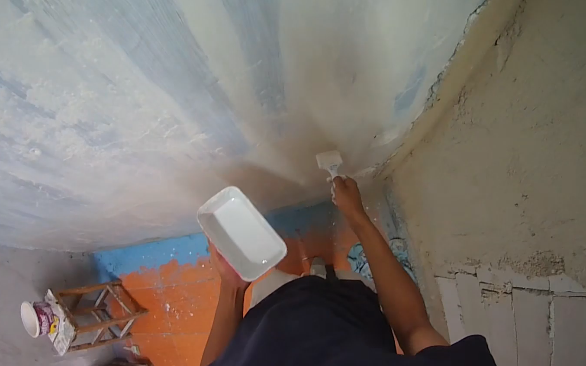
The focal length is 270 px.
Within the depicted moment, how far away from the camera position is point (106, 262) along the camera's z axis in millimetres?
1597

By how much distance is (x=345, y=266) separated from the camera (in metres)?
1.520

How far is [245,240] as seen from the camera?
0.591 m

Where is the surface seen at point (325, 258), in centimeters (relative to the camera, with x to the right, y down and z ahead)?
(19.7, 44.7, 153.9)

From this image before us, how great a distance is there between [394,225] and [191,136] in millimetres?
1341

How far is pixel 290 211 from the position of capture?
1616 millimetres

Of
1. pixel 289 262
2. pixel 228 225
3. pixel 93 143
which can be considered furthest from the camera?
pixel 289 262

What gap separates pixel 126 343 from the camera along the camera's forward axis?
147.1cm

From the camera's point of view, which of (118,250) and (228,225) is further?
(118,250)

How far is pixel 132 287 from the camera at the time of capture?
61.58 inches

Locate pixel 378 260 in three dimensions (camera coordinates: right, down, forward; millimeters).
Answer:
(169, 153, 488)

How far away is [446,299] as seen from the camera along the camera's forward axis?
1087 millimetres

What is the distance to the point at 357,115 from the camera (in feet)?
2.037

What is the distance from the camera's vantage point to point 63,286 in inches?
51.58

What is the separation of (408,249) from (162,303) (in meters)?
1.616

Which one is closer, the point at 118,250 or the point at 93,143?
the point at 93,143

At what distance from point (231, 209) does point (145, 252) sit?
1400mm

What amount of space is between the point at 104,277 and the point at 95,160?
1697mm

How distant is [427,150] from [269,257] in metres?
0.740

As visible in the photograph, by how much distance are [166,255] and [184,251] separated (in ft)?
0.464

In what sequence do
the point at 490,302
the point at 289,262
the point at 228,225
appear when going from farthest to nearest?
the point at 289,262 → the point at 490,302 → the point at 228,225

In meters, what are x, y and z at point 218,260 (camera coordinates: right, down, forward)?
(-0.158, 0.168, 0.539)
